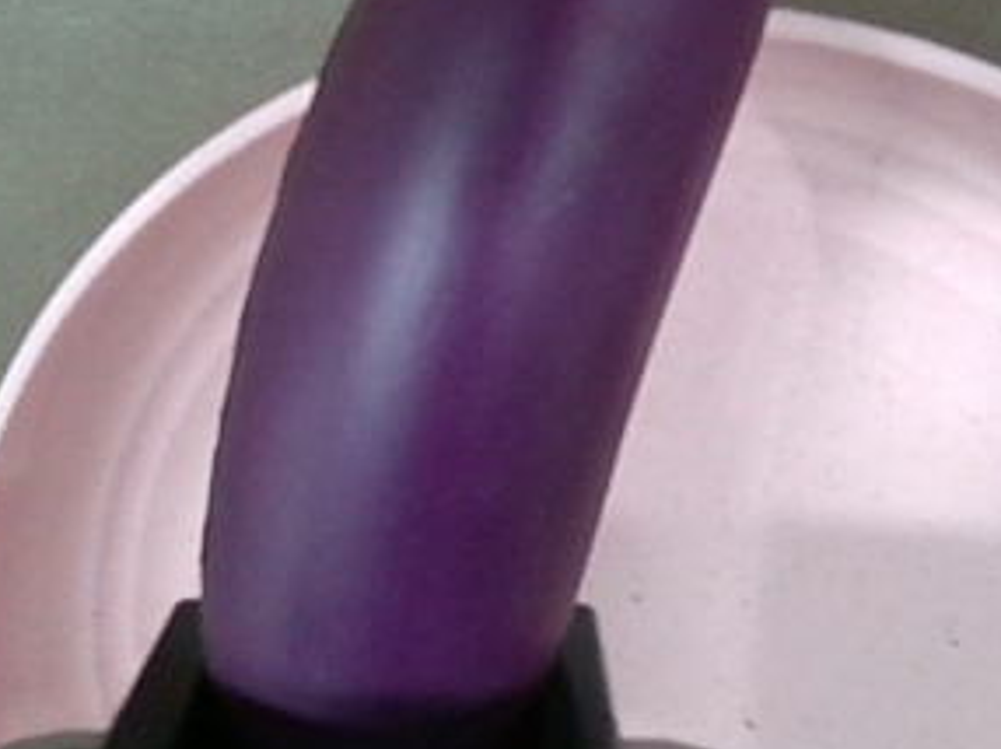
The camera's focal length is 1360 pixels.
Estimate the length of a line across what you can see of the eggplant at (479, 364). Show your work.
Actual span ≈ 3.6 cm
Edges: (245, 300), (627, 405)
Span in pixels = √((627 − 245)² + (405 − 300)²) = 396 px
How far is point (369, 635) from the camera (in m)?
0.121
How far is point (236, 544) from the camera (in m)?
0.126
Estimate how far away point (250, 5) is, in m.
0.190
